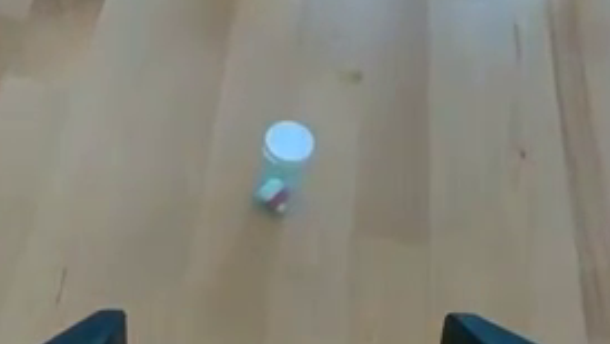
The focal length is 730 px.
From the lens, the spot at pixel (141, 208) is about 42.4 cm away.
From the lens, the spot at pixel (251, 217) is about 43.7 cm away.
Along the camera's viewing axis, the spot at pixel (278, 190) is 42.5 cm out.
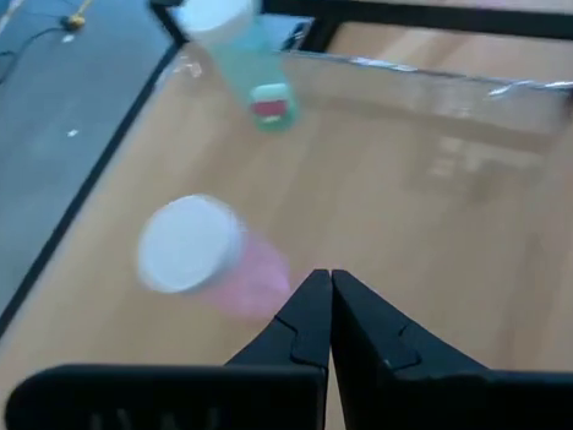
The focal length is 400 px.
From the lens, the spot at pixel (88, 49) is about 212.8 cm away.
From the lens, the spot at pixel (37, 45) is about 231.6 cm away.
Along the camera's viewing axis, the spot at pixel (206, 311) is 16.3 cm out.
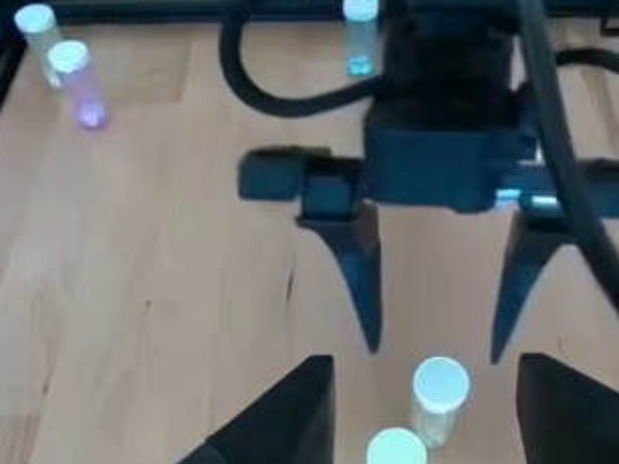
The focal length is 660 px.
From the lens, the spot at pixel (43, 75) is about 57.5 cm away.
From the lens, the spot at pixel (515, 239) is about 27.5 cm away.
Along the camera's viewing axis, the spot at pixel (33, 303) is 43.0 cm out.
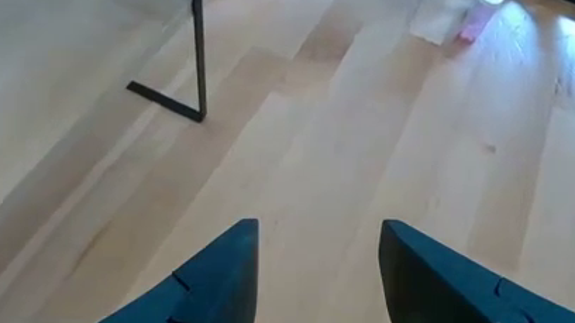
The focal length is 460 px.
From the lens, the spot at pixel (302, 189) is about 42.5 cm away.
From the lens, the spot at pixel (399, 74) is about 52.1 cm away.
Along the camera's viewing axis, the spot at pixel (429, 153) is 46.7 cm out.
